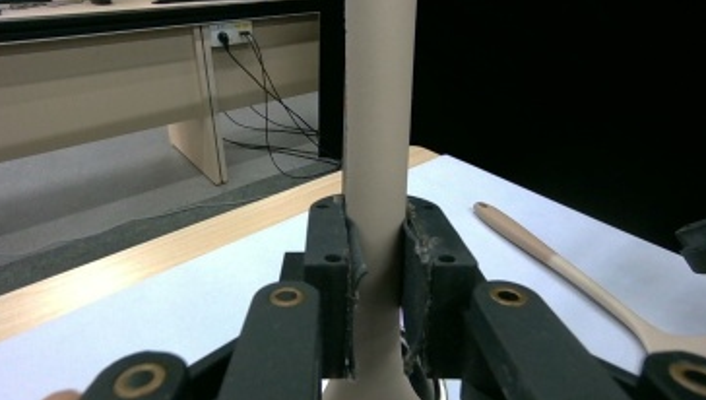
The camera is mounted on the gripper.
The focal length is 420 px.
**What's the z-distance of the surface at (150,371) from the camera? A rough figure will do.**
6 cm.

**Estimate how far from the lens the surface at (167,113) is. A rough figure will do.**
161 cm.

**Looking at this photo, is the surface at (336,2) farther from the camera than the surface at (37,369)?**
Yep.

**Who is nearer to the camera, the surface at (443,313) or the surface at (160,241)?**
The surface at (443,313).

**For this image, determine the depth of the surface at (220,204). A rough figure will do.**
177 cm.

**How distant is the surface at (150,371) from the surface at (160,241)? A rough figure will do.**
48 cm.

